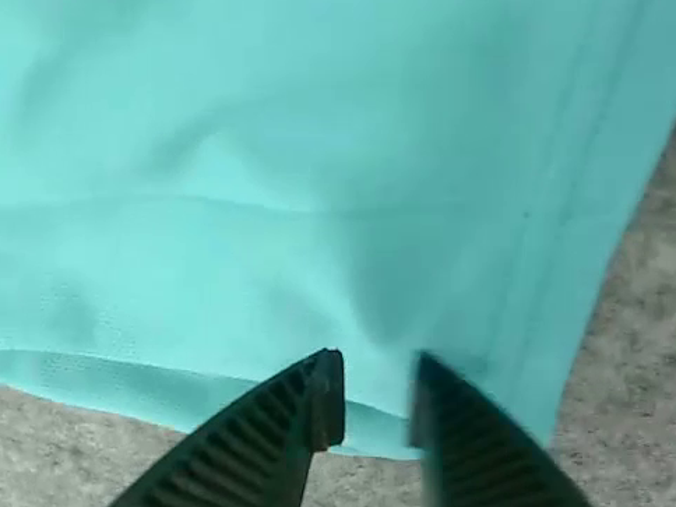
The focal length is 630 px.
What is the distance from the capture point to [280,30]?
11.5cm

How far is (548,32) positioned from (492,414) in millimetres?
67

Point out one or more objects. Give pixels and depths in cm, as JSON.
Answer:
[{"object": "teal shirt", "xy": [277, 143], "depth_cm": 12.5}]

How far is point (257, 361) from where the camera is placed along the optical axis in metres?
0.154

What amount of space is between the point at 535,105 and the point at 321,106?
0.040 meters

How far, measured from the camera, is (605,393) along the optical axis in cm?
15.8

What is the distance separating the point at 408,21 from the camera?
0.110m

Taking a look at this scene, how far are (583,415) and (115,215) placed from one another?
12.7 centimetres

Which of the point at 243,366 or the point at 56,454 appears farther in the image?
the point at 56,454

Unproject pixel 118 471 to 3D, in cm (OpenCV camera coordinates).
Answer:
(-6.9, 6.9, 20.4)

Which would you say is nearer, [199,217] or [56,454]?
[199,217]

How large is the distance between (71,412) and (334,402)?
10.3 cm

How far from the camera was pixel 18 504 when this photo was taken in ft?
0.730

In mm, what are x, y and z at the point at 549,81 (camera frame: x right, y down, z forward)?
(38, -31, 111)

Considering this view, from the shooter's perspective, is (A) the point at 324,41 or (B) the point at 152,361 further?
(B) the point at 152,361

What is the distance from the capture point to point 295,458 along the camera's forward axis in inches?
4.10

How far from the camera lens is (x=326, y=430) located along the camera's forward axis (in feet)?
0.398

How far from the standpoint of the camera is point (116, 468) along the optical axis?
0.203 m
